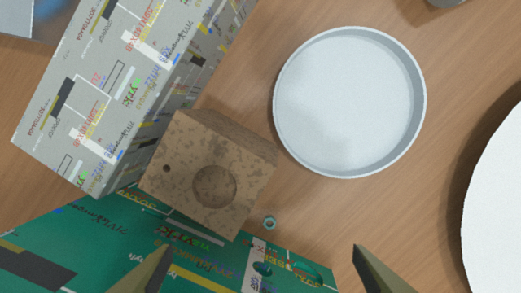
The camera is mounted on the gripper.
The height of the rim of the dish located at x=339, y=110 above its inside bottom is 14 mm.
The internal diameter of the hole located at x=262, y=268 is 15 mm.
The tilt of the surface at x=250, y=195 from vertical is 90°.
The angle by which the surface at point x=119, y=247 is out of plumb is 0°.
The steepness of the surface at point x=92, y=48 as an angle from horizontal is 0°.
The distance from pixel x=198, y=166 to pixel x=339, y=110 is 118 mm.
